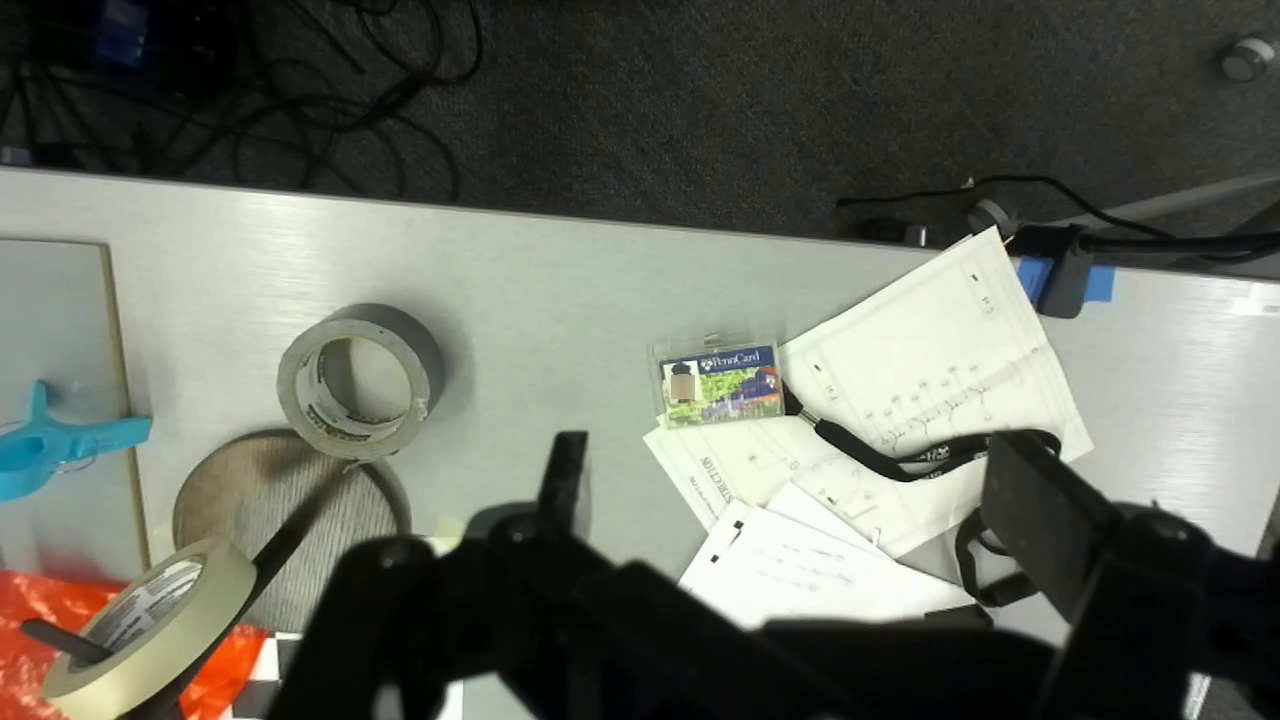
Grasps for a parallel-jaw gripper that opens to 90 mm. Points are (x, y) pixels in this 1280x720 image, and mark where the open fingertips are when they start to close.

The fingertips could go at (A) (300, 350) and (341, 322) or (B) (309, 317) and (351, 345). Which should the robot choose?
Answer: B

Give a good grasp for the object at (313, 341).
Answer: [[300, 318], [340, 354]]

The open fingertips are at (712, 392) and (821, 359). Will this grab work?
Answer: No

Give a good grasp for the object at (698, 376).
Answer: [[796, 449], [825, 384]]

